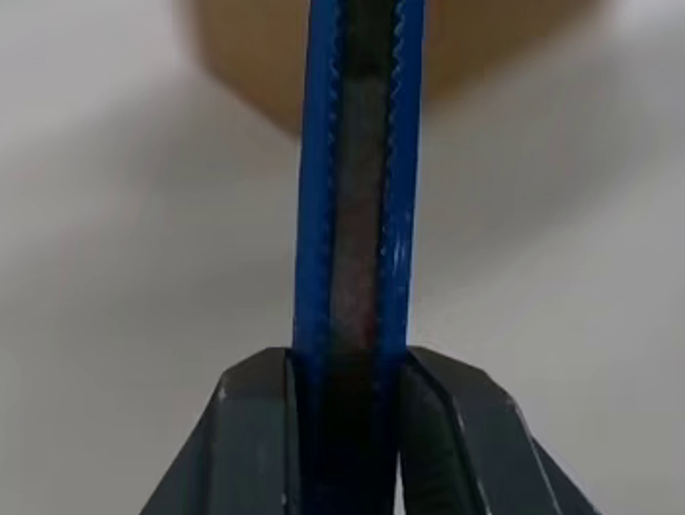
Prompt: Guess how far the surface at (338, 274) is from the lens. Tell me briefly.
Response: Around 9.2 cm.

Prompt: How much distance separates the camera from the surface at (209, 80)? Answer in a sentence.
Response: Its depth is about 28.3 cm.

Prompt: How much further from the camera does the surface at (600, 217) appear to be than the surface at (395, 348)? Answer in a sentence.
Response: The surface at (600, 217) sits 13.5 cm further back.

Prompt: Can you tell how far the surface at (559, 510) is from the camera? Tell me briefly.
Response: Around 6.5 cm.

